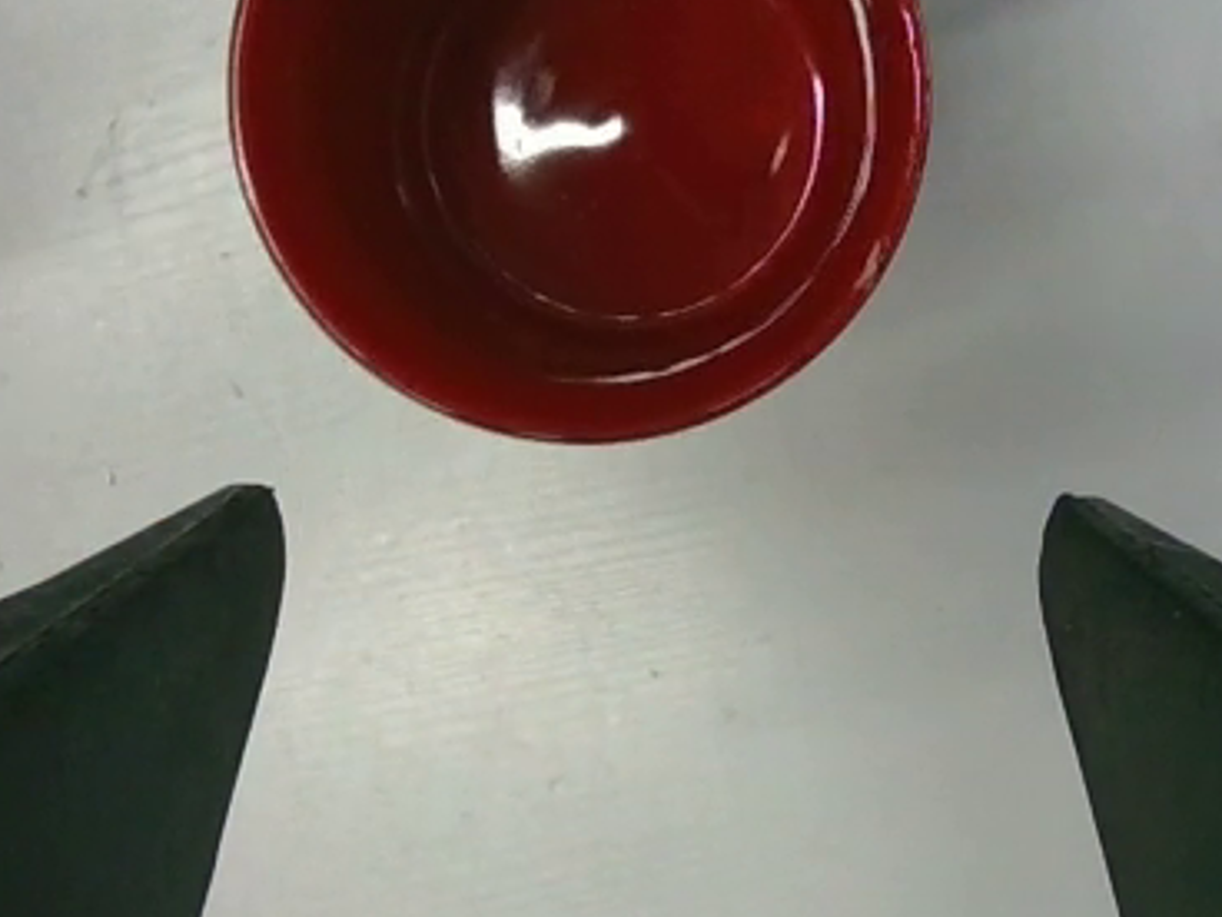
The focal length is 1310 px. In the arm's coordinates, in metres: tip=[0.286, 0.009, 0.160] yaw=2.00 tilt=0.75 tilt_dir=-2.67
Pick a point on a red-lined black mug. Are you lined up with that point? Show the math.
Red-lined black mug: at (579, 78)
Going straight down, the gripper lands at: (678, 440)
Offset right in the image ≈ -0.026 m
Offset up in the image ≈ 0.064 m
Image right, in the arm's axes = (cos(yaw), sin(yaw)) = (cos(2.00), sin(2.00)) = (-0.416, 0.909)
Image up, in the arm's axes = (-sin(yaw), cos(yaw)) = (-0.909, -0.416)
Move = offset right × image right + offset up × image up = -0.026 × (-0.416, 0.909) + 0.064 × (-0.909, -0.416) = (-0.047, -0.050) m
New position = tip + move = (0.286, 0.009) + (-0.047, -0.050) = (0.239, -0.041) m
Distance to move = √((-0.047)² + (-0.050)²) = 0.069 m
Lined up (within 0.02 m)? 0.069 ≥ 0.02, so no
